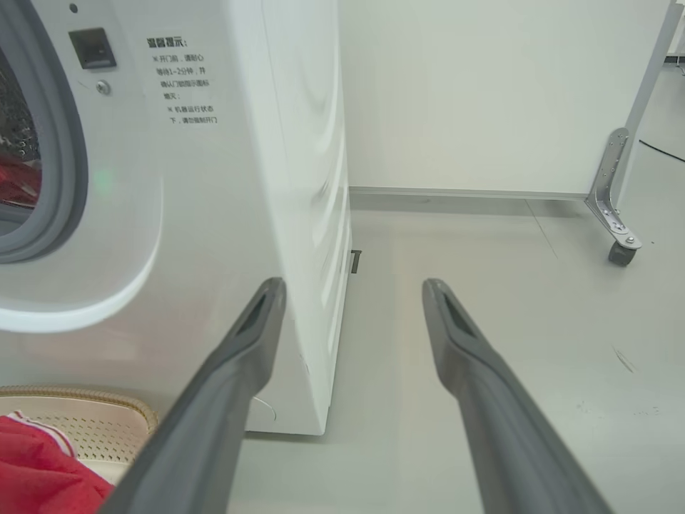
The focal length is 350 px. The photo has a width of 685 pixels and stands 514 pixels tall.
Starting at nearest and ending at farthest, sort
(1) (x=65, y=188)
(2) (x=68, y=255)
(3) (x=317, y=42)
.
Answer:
(1) (x=65, y=188)
(2) (x=68, y=255)
(3) (x=317, y=42)

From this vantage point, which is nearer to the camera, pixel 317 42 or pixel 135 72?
pixel 135 72

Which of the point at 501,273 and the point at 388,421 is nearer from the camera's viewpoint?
the point at 388,421

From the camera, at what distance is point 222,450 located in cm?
6.2

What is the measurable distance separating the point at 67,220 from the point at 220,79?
0.18m

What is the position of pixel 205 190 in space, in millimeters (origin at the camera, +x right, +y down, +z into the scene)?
(-86, -42, 221)

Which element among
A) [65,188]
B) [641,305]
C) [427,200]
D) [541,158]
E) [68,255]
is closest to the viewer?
[65,188]

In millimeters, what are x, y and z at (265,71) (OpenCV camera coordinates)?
(-45, -109, 204)

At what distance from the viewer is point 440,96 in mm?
686

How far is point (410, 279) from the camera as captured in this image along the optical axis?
2.260ft

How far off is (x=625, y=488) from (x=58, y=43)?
65.4 centimetres

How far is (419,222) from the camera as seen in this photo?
844 millimetres

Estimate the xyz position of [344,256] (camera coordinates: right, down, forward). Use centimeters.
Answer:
(0.4, -0.1, 61.7)

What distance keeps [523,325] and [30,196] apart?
0.70 metres

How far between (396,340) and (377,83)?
1.601 ft

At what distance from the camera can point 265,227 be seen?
236 millimetres

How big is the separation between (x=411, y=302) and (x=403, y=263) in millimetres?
112

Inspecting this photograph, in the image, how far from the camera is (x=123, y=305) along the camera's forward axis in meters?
0.30

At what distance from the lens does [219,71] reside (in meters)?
0.18

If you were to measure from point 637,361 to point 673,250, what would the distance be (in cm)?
36.6

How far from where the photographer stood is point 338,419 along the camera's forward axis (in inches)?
18.58

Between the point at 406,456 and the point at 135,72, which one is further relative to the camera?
the point at 406,456

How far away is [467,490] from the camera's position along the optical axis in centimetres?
39.9
